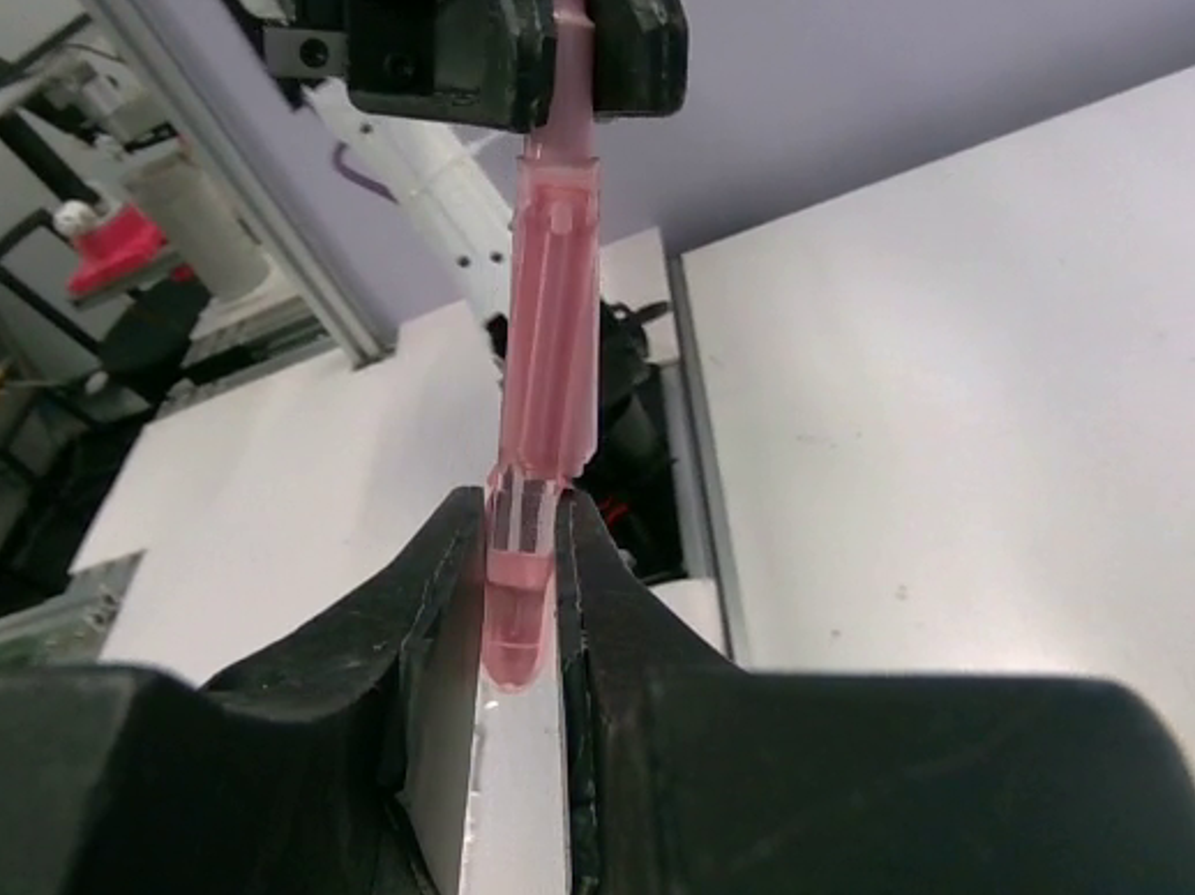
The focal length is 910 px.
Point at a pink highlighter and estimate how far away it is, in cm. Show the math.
Location: (547, 418)
Edge pixels: (520, 689), (585, 7)
Size in pixels = √((585 - 520)² + (689 - 7)²) = 685 px
Actual size ≈ 10.7 cm
Depth = focal length · actual size / size in pixels = 910 · 10.7 / 685 = 14.2 cm
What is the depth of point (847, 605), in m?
0.475
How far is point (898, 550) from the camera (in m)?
0.486
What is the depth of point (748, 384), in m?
0.631
